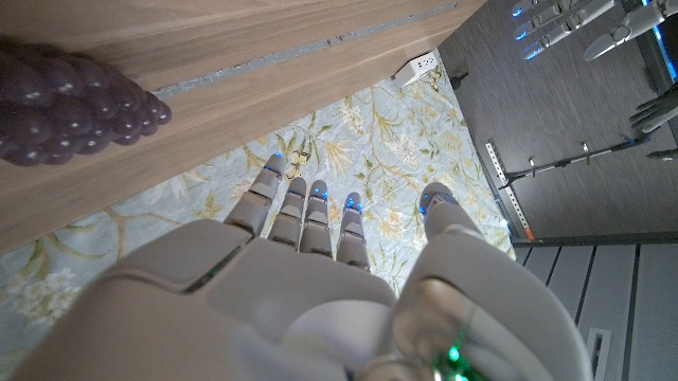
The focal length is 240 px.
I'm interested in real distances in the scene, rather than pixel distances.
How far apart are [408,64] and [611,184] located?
1.857 m

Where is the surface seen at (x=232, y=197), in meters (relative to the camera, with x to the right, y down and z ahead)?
(-0.228, -0.003, 0.489)

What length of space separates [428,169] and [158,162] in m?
0.729

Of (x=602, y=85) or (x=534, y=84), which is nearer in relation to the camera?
(x=602, y=85)

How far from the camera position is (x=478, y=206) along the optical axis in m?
0.931

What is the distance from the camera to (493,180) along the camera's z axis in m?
2.075

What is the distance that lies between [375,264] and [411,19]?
51.6 centimetres

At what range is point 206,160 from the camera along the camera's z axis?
1.521ft

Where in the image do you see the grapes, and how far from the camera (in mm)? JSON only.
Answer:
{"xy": [65, 111], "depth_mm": 133}

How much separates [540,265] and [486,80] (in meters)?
1.402

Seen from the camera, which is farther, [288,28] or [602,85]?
[602,85]

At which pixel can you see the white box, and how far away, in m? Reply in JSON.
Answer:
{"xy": [420, 69], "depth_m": 0.731}

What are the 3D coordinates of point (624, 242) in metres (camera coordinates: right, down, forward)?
(1.991, 0.287, 1.678)

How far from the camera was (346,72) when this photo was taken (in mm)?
492

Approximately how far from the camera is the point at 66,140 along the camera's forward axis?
13.9cm

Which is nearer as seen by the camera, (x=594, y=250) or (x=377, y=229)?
(x=377, y=229)

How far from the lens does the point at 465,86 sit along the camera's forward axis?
184.9 cm

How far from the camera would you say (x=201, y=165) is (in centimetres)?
47.0

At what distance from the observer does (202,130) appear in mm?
353
